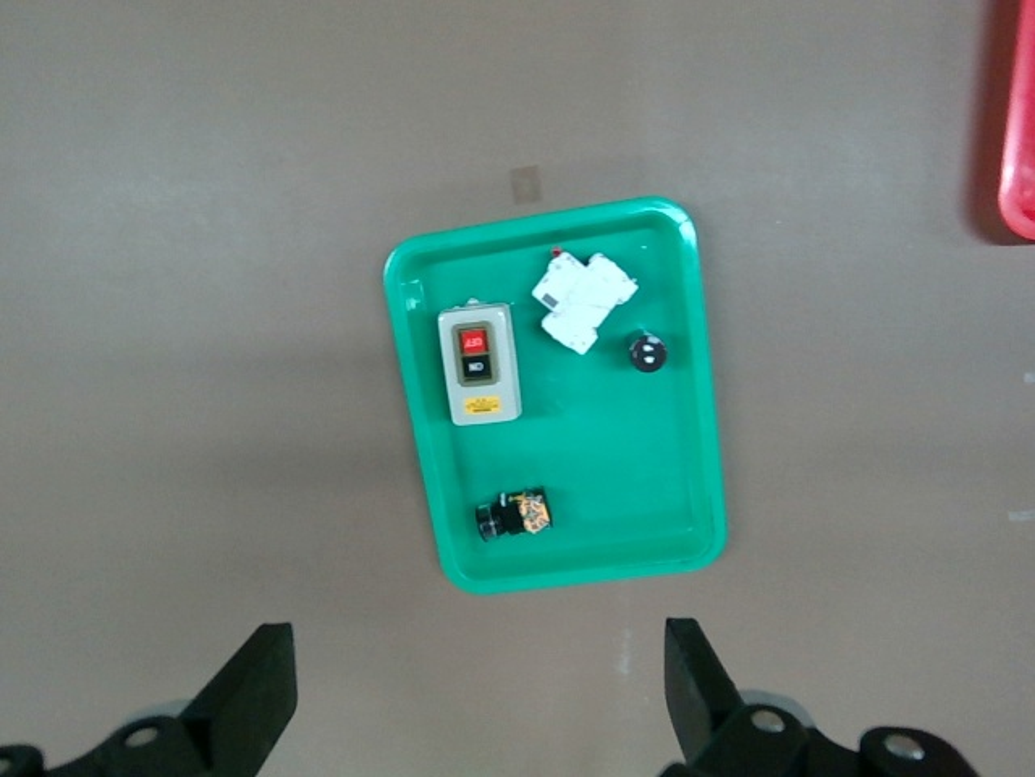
Hey, how wide's the green tray (inches)?
10.2in
Tell me how far into the scene the green tray sits, measured from the camera. In inches, please.
22.5in
